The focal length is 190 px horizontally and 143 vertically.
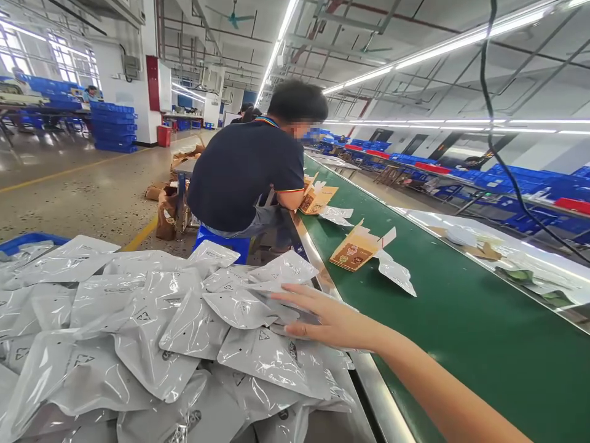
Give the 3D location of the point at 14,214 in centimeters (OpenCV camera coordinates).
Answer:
(-232.5, -7.9, 109.6)

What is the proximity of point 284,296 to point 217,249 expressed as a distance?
228 millimetres

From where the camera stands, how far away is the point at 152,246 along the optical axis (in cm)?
127.2

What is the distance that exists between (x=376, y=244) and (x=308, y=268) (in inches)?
7.79

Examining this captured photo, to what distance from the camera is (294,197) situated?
82.5cm

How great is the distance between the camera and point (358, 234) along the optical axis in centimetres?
56.7

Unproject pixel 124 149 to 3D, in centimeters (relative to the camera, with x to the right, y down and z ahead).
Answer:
(-336.8, -195.1, 320.9)

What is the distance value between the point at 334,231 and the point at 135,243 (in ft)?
4.693

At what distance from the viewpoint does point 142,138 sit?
3.667 metres

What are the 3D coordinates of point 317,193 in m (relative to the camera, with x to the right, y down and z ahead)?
(0.081, -0.143, 0.813)

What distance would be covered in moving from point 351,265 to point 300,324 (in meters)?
0.348

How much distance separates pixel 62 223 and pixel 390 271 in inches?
87.53

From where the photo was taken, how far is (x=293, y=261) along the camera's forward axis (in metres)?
0.484

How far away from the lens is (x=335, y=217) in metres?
0.871

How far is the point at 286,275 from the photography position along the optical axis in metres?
0.445

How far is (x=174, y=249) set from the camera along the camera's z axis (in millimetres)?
1309

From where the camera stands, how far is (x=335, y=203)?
1231 millimetres
